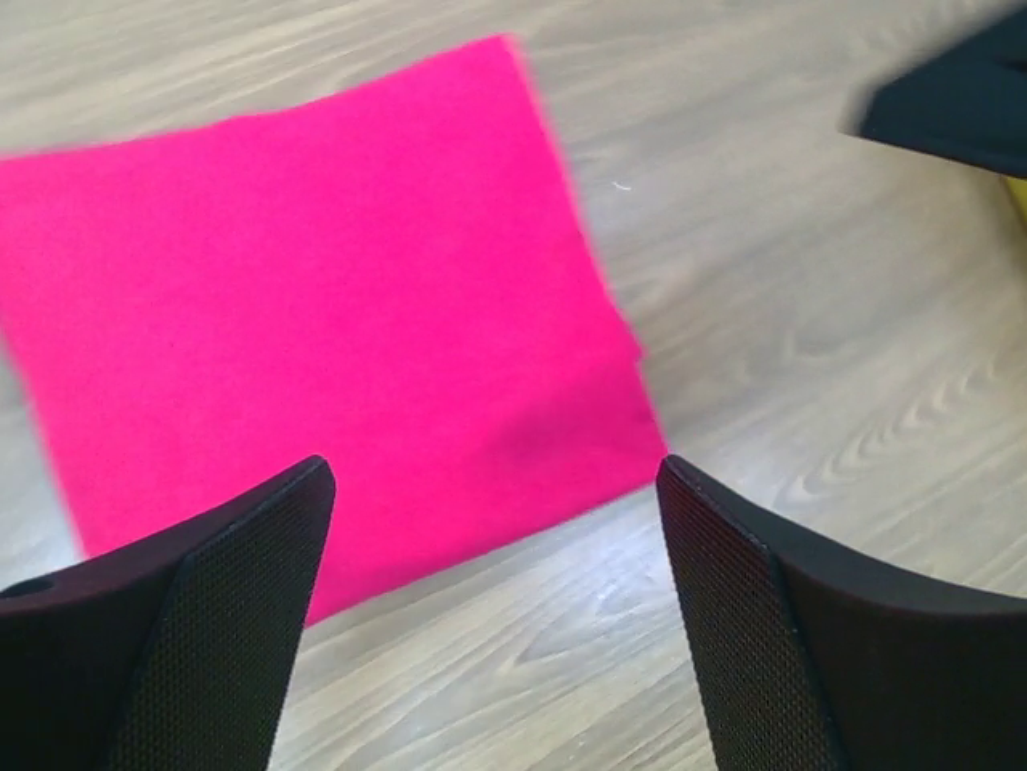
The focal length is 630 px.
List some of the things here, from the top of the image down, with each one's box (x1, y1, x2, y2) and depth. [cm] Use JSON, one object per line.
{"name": "dark teal object", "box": [854, 6, 1027, 178], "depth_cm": 15.4}
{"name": "bright pink cloth", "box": [0, 39, 664, 622], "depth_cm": 29.7}

